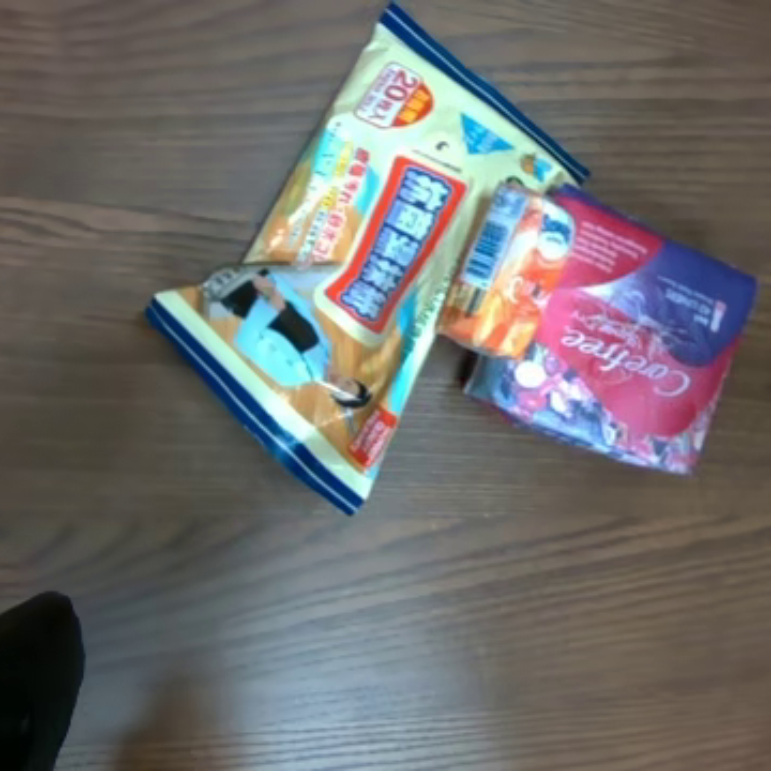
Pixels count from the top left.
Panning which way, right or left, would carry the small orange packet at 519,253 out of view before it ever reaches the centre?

left

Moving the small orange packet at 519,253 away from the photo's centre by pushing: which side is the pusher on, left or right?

left

